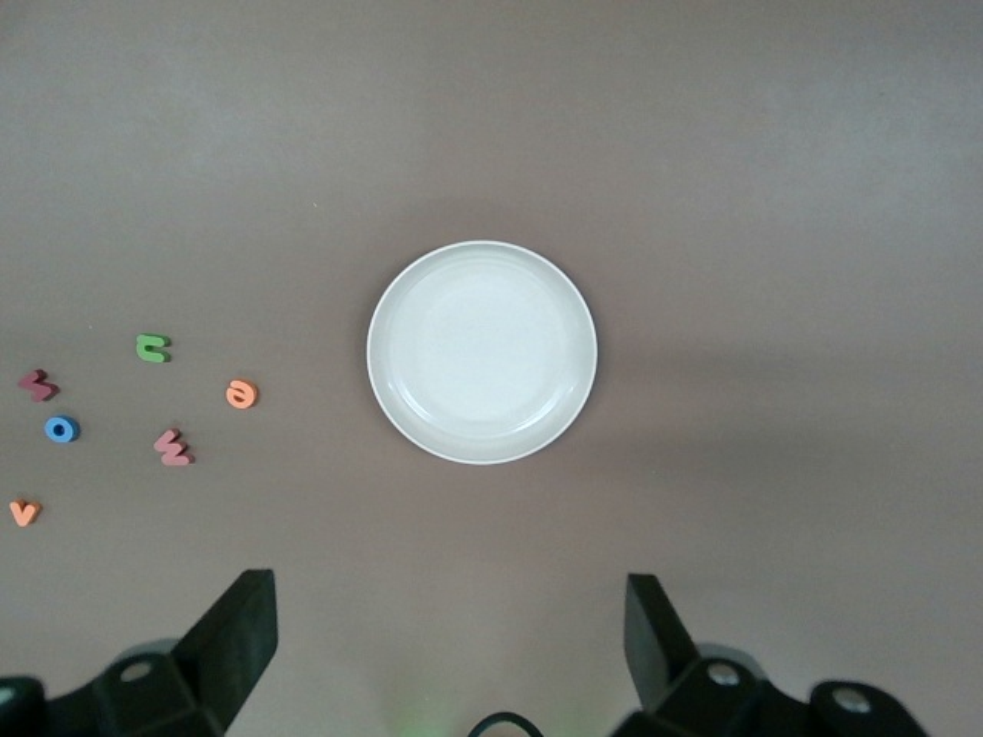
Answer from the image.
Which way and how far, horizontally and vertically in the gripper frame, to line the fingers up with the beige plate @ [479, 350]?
right: 0.1cm; up: 3.4cm
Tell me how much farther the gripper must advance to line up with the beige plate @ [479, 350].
approximately 37.7cm
